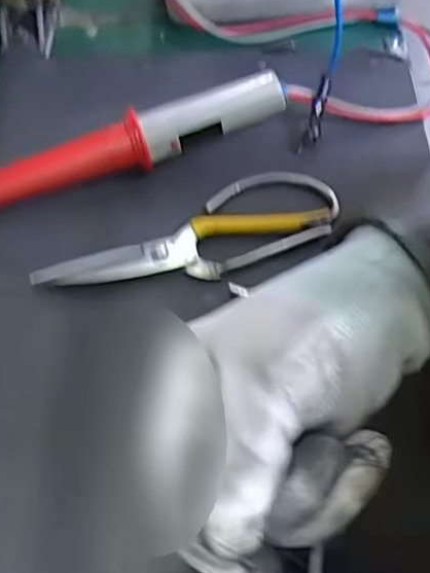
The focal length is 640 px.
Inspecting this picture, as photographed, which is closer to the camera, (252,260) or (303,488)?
(303,488)

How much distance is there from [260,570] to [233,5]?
453 mm

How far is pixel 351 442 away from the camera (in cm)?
23.0

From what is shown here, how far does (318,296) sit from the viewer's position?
0.227 meters

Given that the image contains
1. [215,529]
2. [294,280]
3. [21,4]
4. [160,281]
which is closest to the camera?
[215,529]

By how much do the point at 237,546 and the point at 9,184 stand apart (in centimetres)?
30.6

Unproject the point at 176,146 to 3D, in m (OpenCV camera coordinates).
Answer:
(-0.026, -0.095, 0.432)

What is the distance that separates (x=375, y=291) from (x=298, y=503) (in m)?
0.079

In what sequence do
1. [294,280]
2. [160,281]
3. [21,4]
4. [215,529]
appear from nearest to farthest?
[215,529] < [294,280] < [160,281] < [21,4]

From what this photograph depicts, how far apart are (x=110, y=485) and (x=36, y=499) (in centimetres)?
4.0

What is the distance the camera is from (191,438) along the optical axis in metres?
0.217

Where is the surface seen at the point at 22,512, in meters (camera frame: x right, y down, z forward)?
(-0.103, 0.121, 0.339)

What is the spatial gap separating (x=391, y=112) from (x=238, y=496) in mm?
358

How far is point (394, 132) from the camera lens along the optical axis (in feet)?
1.552

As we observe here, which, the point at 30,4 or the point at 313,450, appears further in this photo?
the point at 30,4

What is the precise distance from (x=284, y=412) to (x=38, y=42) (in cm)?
44.3

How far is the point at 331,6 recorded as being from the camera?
0.536 metres

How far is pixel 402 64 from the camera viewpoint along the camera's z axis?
20.50 inches

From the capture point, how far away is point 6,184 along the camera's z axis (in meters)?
0.425

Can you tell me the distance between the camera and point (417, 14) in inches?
61.13

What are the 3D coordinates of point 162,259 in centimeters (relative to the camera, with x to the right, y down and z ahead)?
(-3.4, -1.7, 40.4)

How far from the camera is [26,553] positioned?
33.0 centimetres

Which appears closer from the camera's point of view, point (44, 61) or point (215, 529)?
point (215, 529)
